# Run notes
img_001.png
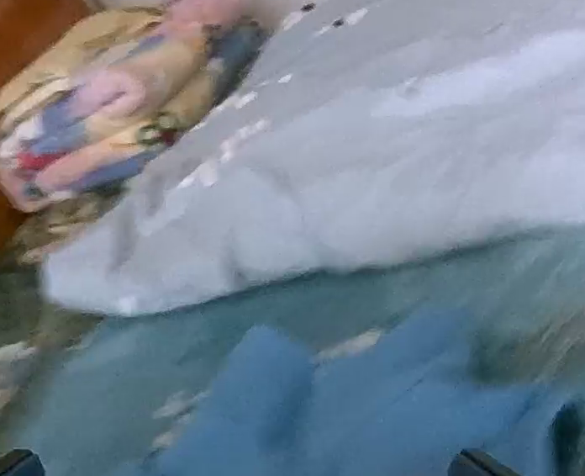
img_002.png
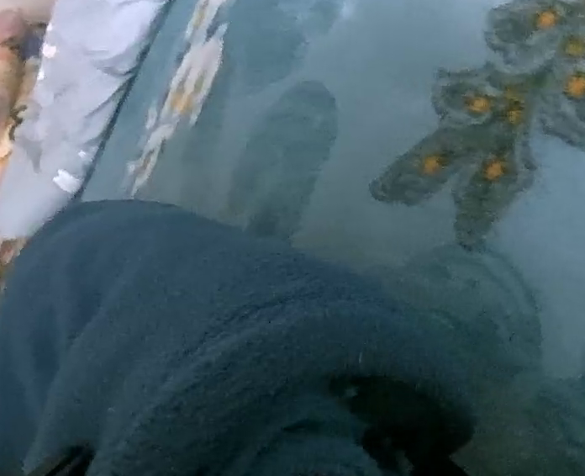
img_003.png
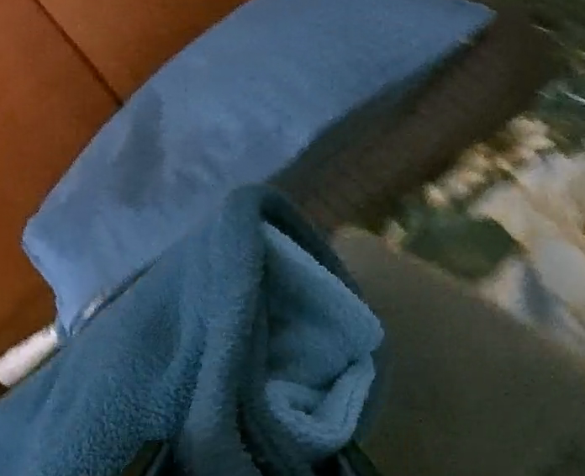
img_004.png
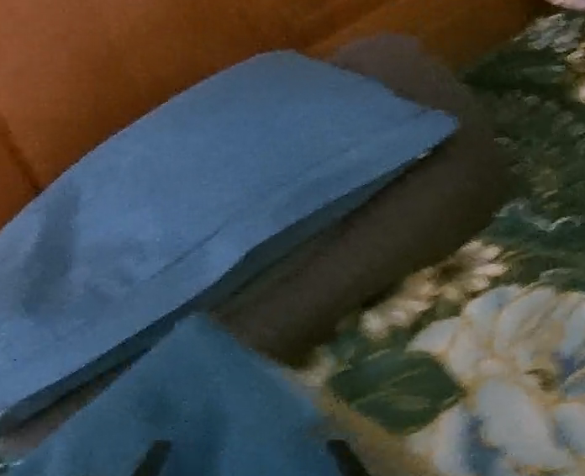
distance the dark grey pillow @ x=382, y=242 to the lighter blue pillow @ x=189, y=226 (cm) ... 14.5
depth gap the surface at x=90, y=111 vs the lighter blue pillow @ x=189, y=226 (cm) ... 11.0
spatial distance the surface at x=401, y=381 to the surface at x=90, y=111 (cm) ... 33.6
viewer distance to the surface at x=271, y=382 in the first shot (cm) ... 39.9
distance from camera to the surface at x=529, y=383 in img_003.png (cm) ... 24.7
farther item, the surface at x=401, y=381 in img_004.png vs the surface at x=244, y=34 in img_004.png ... surface at x=244, y=34 in img_004.png
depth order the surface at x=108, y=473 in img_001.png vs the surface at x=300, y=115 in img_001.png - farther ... surface at x=300, y=115 in img_001.png
